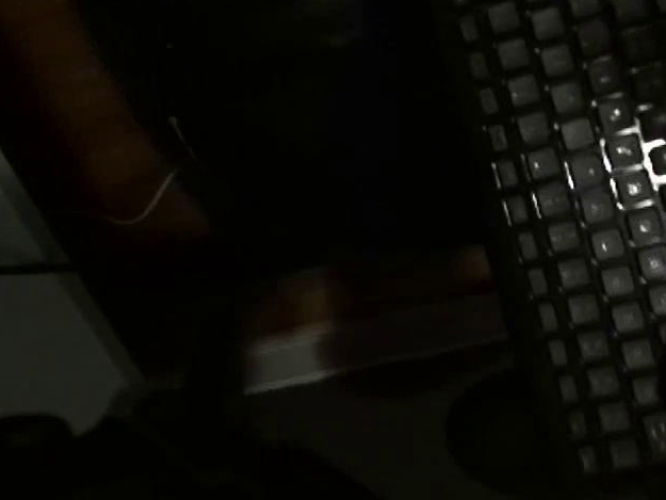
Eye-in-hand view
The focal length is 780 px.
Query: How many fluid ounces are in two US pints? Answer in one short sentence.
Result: There are 32 US fluid ounces in two US pints.
Query: Tell me the distance from the viewpoint to the surface at x=18, y=285. Give it in cm. A rough figure will do.
Result: 30
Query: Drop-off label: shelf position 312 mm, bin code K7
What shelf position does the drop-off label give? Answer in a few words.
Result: 312 mm
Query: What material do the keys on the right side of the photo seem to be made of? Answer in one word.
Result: Plastic
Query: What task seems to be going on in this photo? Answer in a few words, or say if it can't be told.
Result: Unclear; perhaps handling items near a keyboard
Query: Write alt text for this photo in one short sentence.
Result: A dimly lit view of a dark keyboard at the right, beside a mostly black area with brownish surface showing around it.
